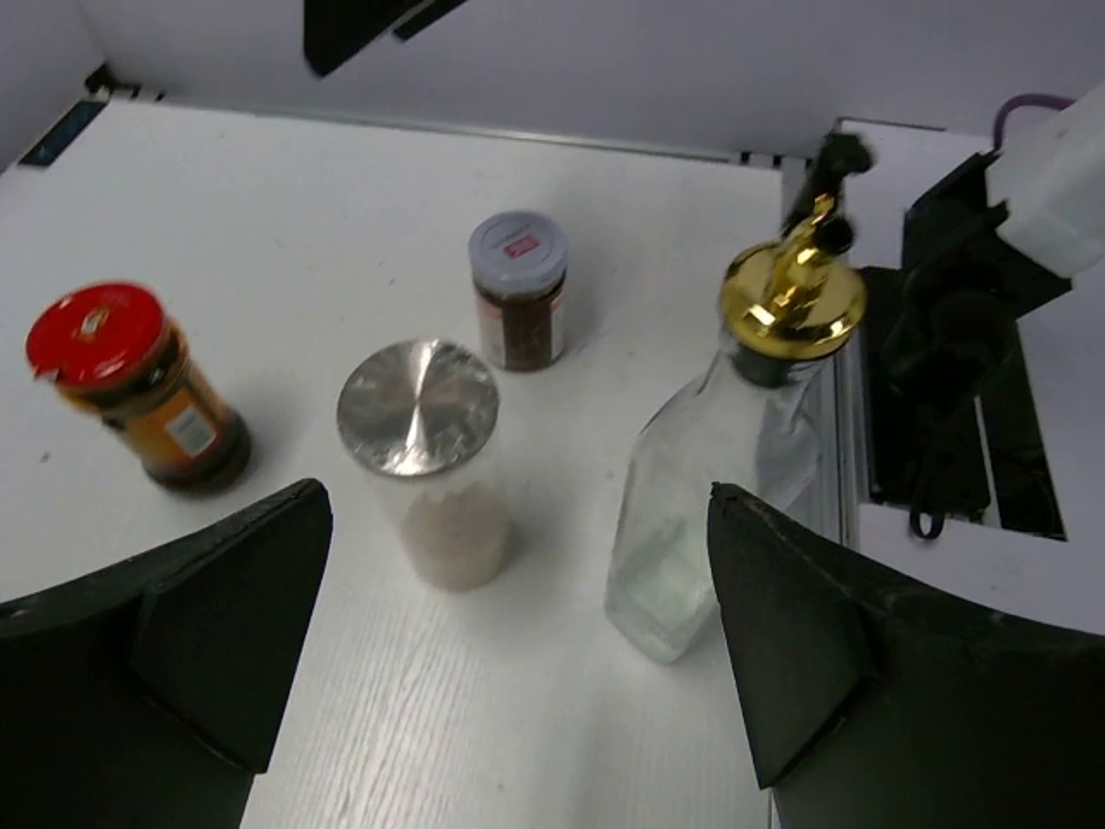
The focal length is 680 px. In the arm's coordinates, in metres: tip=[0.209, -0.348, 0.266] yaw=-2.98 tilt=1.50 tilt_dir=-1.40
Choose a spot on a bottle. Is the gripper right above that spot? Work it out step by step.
Bottle: pixel (791, 303)
Going straight down, the gripper lands at: (538, 727)
Gap right in the image ~ 0.065 m
Gap up in the image ~ 0.045 m
Image right, in the arm's axes = (cos(yaw), sin(yaw)) = (cos(-2.98), sin(-2.98)) = (-0.987, -0.161)
Image up, in the arm's axes = (-sin(yaw), cos(yaw)) = (0.161, -0.987)
Move = gap right * image right + gap up * image up = 0.065 * (-0.987, -0.161) + 0.045 * (0.161, -0.987) = (-0.057, -0.055) m
New position = tip + move = (0.209, -0.348) + (-0.057, -0.055) = (0.152, -0.403) m
Distance to move = sqrt((-0.057)**2 + (-0.055)**2) = 0.079 m
Lined up (within 0.02 m)? 0.079 >= 0.02, so no
